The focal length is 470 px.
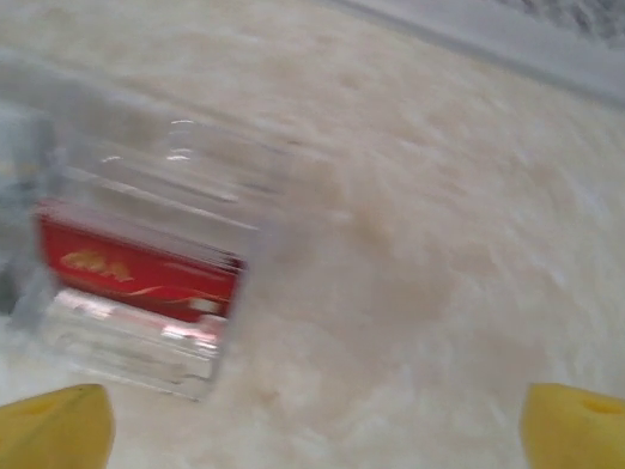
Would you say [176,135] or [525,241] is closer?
[176,135]

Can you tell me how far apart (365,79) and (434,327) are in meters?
0.215

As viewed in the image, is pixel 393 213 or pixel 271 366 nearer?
pixel 271 366

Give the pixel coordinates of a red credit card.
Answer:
(135, 267)

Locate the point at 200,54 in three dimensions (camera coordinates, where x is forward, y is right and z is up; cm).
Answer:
(36.3, -8.7, 14.0)

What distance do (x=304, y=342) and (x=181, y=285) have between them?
0.316 feet

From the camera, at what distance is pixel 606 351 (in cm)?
33.7

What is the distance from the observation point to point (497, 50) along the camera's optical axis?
1.529 feet

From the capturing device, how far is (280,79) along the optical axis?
373mm

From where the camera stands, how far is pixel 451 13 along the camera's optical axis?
45.0cm

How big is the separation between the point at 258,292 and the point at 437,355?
0.399 ft

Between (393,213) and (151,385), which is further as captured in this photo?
(393,213)

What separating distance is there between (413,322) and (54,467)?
256 millimetres

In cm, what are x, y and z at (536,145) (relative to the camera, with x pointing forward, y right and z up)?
(41.8, 20.1, 8.0)

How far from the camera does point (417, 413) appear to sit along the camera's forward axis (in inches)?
11.09

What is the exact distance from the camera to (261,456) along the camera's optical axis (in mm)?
250

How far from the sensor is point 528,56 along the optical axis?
47.0 centimetres

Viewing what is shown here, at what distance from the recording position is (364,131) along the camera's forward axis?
1.218 ft
